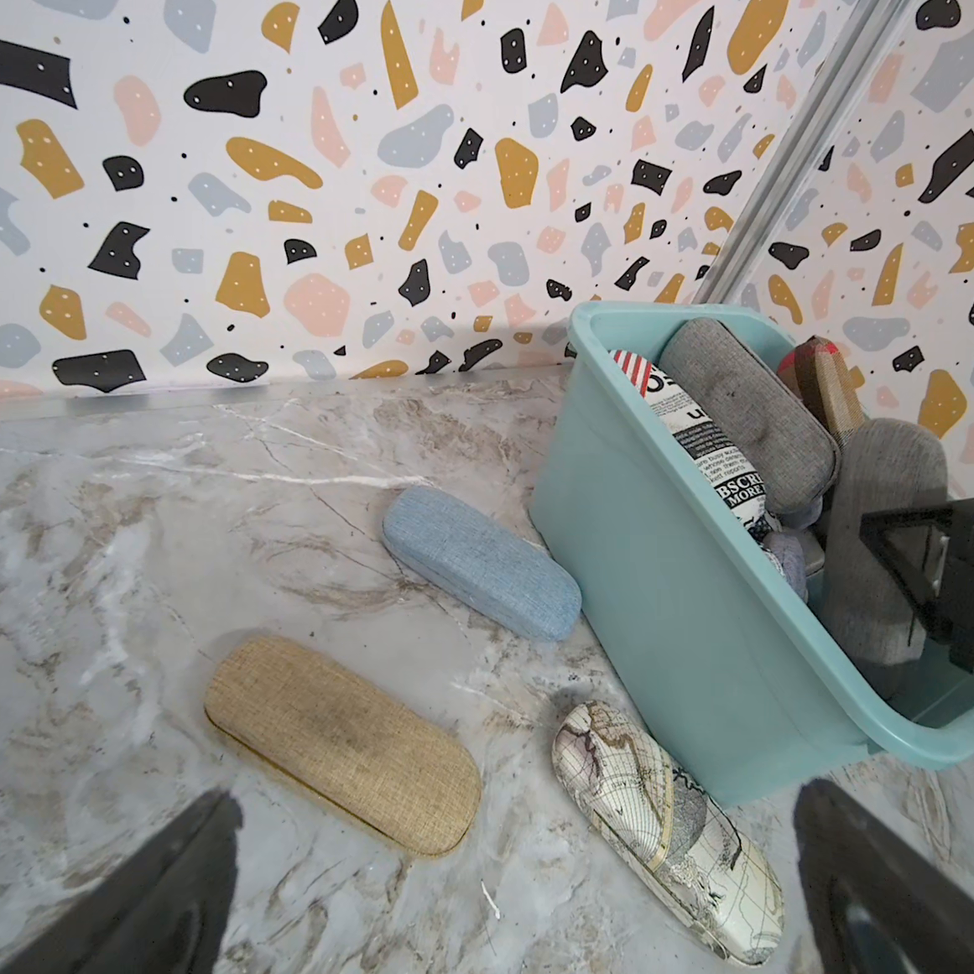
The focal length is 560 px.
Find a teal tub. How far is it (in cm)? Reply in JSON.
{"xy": [760, 707], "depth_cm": 30.6}
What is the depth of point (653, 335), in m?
0.444
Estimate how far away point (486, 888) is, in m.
0.311
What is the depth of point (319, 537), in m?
0.418
